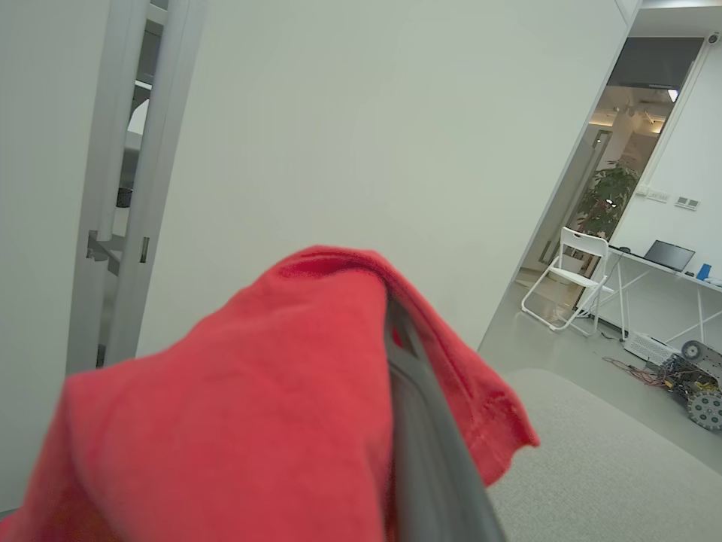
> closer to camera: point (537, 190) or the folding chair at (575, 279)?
Point (537, 190).
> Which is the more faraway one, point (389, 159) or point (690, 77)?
Point (690, 77).
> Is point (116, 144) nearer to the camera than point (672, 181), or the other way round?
Point (116, 144).
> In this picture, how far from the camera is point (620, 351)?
~9.3 ft.
